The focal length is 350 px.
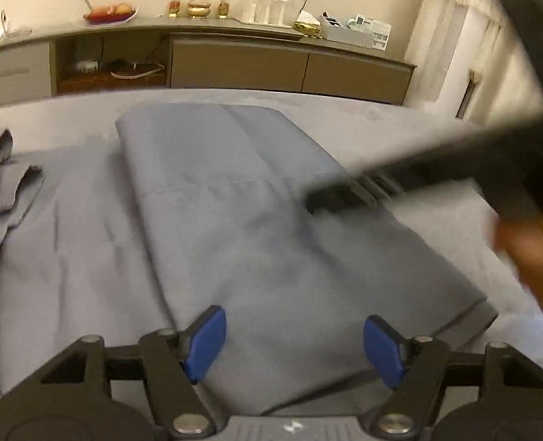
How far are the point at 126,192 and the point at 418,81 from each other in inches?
71.23

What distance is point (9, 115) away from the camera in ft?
1.135

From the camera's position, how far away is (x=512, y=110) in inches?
57.74

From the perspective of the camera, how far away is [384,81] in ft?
5.158

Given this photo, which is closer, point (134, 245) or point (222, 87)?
point (134, 245)

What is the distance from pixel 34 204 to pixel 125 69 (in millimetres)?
1375

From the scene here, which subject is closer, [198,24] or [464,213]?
[464,213]

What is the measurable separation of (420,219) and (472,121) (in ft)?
6.037

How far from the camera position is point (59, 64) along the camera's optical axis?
1126 millimetres

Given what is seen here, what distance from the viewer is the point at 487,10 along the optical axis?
1279mm

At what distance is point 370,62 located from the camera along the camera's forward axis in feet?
4.877

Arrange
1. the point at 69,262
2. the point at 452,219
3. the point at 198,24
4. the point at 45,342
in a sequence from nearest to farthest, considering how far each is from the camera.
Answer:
the point at 45,342
the point at 69,262
the point at 452,219
the point at 198,24

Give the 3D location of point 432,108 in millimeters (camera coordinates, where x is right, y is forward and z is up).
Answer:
(856, 1651, 619)

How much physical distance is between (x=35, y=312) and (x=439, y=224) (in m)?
0.321

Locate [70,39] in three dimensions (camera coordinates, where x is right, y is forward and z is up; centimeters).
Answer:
(-89.5, 118.2, 81.2)

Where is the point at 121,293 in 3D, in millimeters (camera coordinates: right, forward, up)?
(-80, 169, -38)

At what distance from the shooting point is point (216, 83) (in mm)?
1372

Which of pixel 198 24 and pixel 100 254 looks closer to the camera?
pixel 100 254

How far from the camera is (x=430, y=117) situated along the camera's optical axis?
1.946ft

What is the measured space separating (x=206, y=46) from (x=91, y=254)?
1.303 m

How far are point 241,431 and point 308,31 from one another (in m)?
1.763

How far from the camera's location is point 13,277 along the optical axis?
15.7cm

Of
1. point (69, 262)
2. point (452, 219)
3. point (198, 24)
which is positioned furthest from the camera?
point (198, 24)
